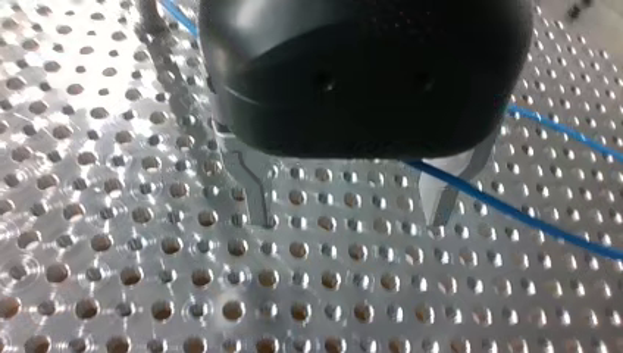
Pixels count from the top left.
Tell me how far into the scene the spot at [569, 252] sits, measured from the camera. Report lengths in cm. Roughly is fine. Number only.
24
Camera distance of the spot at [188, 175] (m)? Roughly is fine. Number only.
0.22
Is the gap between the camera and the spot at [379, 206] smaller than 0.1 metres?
No.
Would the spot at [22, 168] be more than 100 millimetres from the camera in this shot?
Yes.
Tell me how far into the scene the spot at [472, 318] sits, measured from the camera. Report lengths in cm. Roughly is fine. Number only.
21
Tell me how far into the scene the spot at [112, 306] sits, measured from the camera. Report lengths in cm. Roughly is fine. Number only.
18
